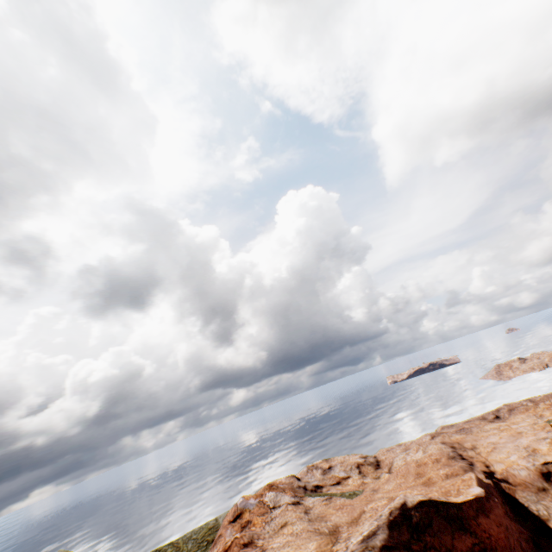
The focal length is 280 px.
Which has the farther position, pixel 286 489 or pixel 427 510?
pixel 286 489

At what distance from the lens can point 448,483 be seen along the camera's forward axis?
23.2 m

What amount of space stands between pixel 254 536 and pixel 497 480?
2387cm

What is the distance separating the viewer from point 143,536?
7288cm

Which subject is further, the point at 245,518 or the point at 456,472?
the point at 456,472

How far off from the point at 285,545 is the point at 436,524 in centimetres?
858

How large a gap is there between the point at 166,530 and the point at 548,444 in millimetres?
86140

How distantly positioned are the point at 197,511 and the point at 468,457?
7807cm

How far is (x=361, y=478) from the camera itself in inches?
1344

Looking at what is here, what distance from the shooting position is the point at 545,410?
1829 inches

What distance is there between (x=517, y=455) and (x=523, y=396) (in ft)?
218

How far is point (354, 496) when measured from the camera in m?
29.0

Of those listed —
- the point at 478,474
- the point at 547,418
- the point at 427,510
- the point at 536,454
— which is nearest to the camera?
the point at 427,510

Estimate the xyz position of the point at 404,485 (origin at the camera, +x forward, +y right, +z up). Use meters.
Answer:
(28.39, 13.18, -21.51)

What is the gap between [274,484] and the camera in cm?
2914

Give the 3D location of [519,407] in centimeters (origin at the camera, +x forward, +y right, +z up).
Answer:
(4991, 4406, -2378)

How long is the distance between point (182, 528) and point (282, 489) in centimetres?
6360

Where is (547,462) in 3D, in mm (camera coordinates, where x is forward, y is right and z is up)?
(28328, 27841, -19166)

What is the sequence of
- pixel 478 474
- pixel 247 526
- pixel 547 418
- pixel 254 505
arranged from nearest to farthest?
pixel 247 526 → pixel 254 505 → pixel 478 474 → pixel 547 418

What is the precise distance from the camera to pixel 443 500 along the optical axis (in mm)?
16500

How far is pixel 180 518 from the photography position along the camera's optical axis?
76.4 m

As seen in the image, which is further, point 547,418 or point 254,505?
point 547,418

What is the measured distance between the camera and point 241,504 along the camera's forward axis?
24.0 m
